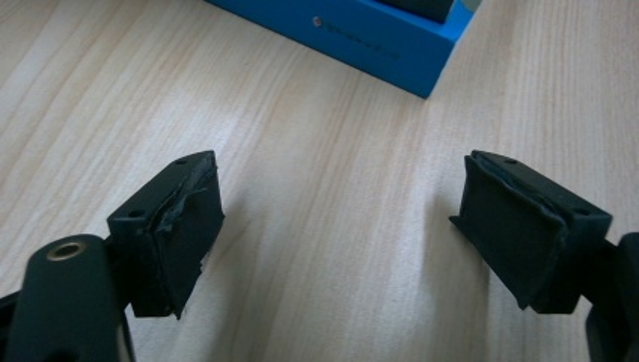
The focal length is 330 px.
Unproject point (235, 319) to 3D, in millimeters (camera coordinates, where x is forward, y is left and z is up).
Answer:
(89, 23, -38)

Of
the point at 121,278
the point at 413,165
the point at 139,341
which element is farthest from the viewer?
the point at 413,165

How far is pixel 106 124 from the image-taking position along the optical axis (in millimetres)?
115

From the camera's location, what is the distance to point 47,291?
53 mm

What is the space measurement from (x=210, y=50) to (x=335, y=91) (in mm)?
54

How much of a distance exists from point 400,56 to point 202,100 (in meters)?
0.07

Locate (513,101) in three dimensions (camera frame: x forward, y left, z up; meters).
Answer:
(0.121, -0.073, 0.029)

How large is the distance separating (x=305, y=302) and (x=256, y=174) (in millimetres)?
43

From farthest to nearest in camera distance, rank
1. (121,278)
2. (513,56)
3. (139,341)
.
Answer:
(513,56) > (139,341) > (121,278)

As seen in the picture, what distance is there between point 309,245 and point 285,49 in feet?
0.26

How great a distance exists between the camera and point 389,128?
116 mm

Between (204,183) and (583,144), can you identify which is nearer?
(204,183)

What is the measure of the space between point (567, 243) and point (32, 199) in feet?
0.48

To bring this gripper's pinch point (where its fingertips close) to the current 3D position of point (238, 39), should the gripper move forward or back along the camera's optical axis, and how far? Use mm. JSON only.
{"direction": "forward", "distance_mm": 21}

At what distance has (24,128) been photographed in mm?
114

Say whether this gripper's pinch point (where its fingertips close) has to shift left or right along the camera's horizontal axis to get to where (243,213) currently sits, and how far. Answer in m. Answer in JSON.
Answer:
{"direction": "left", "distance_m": 0.034}

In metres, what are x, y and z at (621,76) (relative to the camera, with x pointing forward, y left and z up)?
(0.127, -0.119, 0.041)

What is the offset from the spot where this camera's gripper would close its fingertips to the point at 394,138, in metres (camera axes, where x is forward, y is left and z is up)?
(0.002, -0.016, 0.021)

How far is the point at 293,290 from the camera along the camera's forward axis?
0.304ft

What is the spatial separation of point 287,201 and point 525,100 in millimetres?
97

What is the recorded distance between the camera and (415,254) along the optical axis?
0.10 metres

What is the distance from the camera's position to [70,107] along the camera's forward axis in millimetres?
118

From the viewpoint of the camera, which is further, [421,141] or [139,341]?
[421,141]

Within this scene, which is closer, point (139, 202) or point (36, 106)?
point (139, 202)

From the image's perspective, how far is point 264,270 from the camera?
0.10m

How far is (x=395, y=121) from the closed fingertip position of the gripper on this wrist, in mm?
33

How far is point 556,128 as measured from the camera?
117mm
